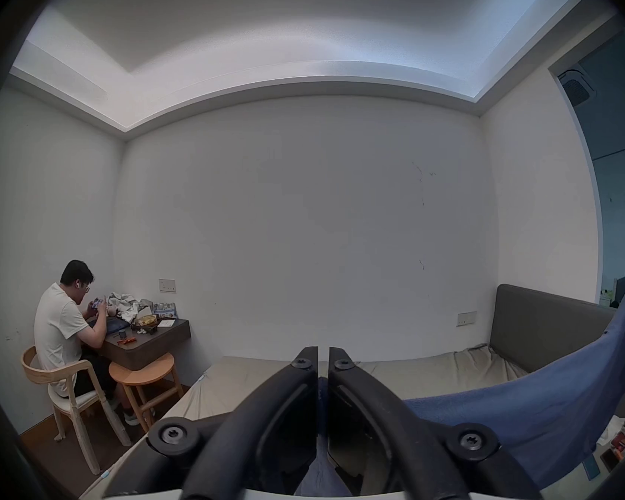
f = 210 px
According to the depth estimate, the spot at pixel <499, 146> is 1.03 m from the camera.
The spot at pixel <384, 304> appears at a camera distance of 1.24 m.
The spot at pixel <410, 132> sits 1.22 m from the camera.
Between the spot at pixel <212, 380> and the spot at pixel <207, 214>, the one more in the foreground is the spot at pixel <212, 380>.
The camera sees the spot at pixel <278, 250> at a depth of 1.29 m.
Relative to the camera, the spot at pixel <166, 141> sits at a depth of 1.38 m.
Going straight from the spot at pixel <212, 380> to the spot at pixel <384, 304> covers 1.14 m.
